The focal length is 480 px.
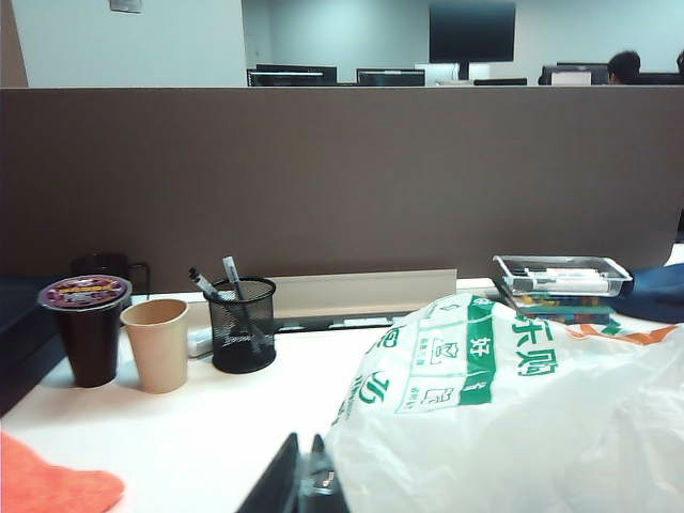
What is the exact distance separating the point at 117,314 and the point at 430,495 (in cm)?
41.9

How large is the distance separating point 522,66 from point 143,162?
4.54 metres

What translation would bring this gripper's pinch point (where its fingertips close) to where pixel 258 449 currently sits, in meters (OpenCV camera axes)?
(-0.082, 0.150, 0.383)

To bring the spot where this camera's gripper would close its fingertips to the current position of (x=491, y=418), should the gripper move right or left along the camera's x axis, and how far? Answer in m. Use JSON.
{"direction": "right", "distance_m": 0.090}

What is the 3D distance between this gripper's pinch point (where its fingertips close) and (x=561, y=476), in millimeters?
238

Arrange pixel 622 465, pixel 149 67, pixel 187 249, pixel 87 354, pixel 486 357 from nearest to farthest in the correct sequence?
pixel 622 465 → pixel 486 357 → pixel 87 354 → pixel 187 249 → pixel 149 67

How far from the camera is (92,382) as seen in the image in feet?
1.90

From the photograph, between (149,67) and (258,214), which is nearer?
(258,214)

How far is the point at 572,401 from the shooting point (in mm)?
291

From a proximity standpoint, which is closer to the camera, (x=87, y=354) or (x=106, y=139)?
(x=87, y=354)

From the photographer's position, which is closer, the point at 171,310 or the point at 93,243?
the point at 171,310

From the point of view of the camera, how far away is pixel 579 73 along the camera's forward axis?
4.27 m

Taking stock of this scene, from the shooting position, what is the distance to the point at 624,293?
30.35 inches

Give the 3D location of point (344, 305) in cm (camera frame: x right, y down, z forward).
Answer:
(-1.1, 7.9, 80.3)

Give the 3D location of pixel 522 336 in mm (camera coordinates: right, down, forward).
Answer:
(125, 57, 356)

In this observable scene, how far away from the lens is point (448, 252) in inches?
33.03

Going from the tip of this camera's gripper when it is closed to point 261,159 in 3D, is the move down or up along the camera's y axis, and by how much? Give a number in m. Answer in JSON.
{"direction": "up", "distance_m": 0.188}

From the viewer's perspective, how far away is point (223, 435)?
0.50 metres

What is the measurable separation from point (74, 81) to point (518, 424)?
206.0 cm

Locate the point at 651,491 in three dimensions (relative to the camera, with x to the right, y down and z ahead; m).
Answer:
(0.156, 0.122, 0.253)

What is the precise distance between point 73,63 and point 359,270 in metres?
1.61

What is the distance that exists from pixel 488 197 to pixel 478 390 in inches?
21.66

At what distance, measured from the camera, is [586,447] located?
10.74 inches

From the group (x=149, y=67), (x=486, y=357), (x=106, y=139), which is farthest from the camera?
(x=149, y=67)

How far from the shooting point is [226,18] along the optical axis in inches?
86.05

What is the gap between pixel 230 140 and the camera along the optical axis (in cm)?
73.0

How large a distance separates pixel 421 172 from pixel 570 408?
544mm
